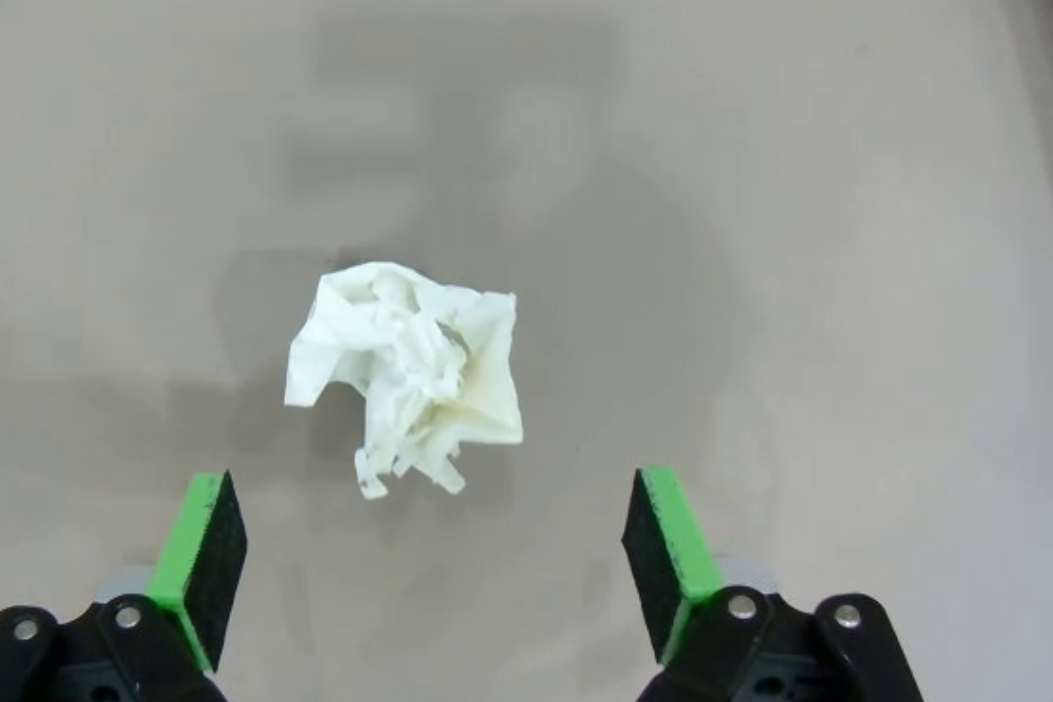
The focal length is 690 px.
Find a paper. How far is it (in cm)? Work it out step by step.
Position in the image: (422, 346)
Edges: (288, 385), (509, 372)
Size in the image = √((509 − 288)² + (385 − 372)²) = 221 px
Physical size ≈ 5.4 cm
Distance = focal length × physical size / size in the image = 690 × 5.4 / 221 = 16.9 cm
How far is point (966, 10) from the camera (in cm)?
17.2
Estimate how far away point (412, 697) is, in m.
0.20
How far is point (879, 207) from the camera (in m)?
0.18
